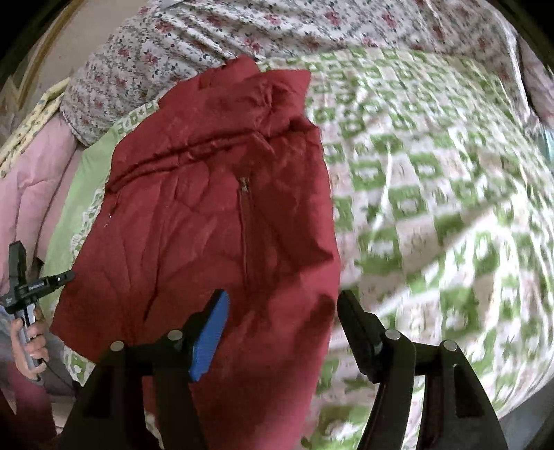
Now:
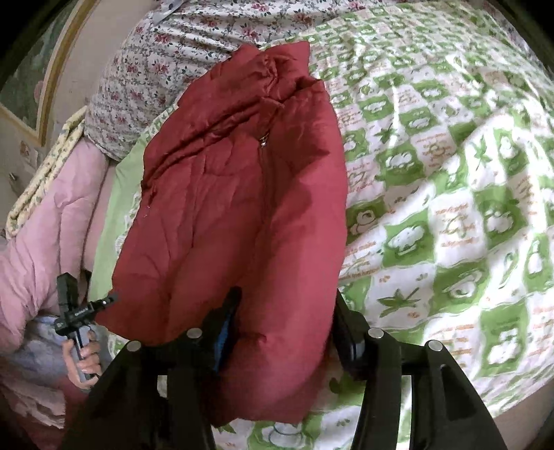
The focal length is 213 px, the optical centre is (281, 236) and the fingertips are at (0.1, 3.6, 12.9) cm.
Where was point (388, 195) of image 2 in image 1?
[363, 283]
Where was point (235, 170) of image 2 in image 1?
[211, 210]
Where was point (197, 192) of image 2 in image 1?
[166, 220]
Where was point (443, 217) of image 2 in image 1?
[409, 313]
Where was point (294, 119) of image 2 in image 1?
[284, 173]
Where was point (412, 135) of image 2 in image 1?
[398, 220]
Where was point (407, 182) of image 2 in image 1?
[384, 274]
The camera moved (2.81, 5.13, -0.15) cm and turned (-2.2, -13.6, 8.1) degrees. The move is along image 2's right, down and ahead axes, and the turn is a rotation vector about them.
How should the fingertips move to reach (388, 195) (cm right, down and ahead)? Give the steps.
Match in image 1: (363, 283)
Lens distortion: too large to triangulate
Depth ~ 14.5 cm
Right of the camera ~ 8.2 cm
Down from the camera ~ -3.2 cm
Offset = (right, down, depth) - fingertips = (8.2, -3.2, 14.5) - (0.1, 3.6, 12.9) = (8.1, -6.8, 1.6) cm
Between the fingers? no
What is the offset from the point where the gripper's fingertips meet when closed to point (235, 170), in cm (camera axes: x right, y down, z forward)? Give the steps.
Match in image 1: (211, 210)
Lens distortion: too large to triangulate
Depth ~ 24.5 cm
Right of the camera ~ -5.5 cm
Down from the camera ~ -8.0 cm
Offset = (right, down, depth) - fingertips = (-5.5, -8.0, 24.5) - (0.1, 3.6, 12.9) = (-5.6, -11.6, 11.6) cm
Between the fingers? no
